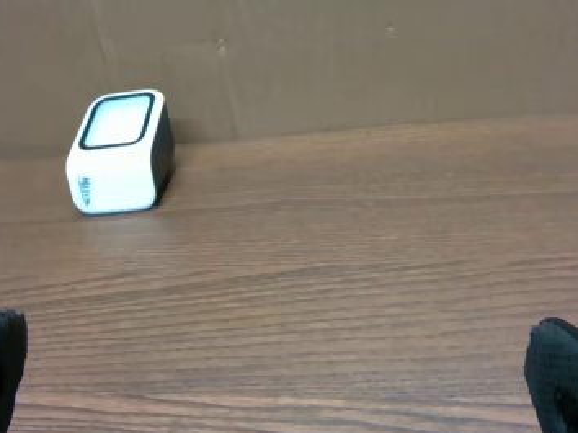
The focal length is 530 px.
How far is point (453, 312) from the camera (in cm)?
34.3
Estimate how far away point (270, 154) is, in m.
0.607
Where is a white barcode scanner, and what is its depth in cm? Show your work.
Pixel: (123, 151)
Edges: (67, 159), (174, 145)
Apparent size = sqrt((174 - 67)^2 + (159 - 145)^2) = 108 px
Real size ≈ 11.2 cm
Distance from the camera = focal length * real size / apparent size = 530 * 11.2 / 108 = 55.0 cm
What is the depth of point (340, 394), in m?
0.300
